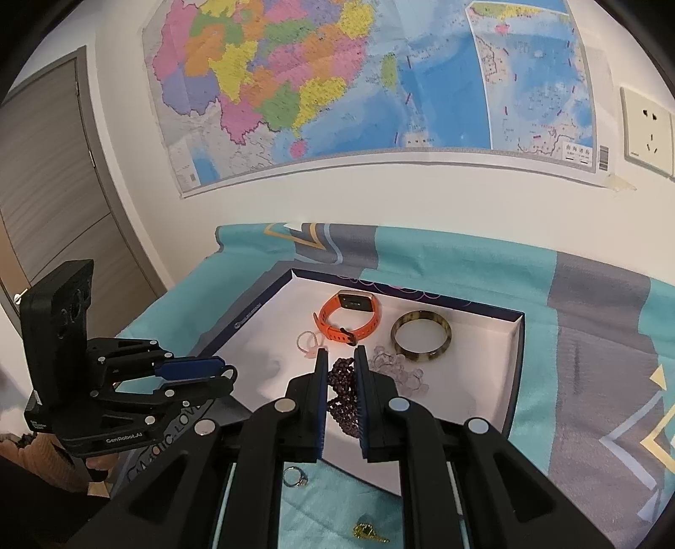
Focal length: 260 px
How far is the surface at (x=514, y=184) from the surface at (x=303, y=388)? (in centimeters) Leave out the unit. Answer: 30.4
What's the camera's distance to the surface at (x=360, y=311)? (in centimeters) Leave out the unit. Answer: 30.1
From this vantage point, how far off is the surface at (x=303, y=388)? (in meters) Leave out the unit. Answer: 0.090
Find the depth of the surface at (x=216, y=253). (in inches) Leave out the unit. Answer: 22.3
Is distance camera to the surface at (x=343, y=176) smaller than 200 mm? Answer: No
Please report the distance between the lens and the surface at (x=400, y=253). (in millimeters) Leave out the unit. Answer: 354
